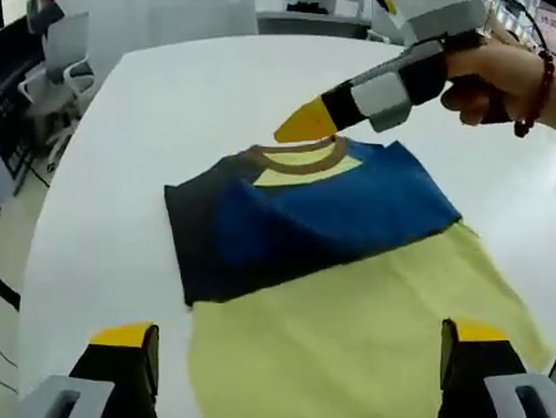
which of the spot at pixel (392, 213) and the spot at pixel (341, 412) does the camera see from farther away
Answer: Of the pair the spot at pixel (392, 213) and the spot at pixel (341, 412), the one farther out is the spot at pixel (392, 213).
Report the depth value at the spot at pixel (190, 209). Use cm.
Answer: The camera sees the spot at pixel (190, 209) at a depth of 28.4 centimetres.
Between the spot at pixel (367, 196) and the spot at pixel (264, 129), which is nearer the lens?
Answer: Looking at the spot at pixel (264, 129) and the spot at pixel (367, 196), what sits nearer the lens is the spot at pixel (367, 196).
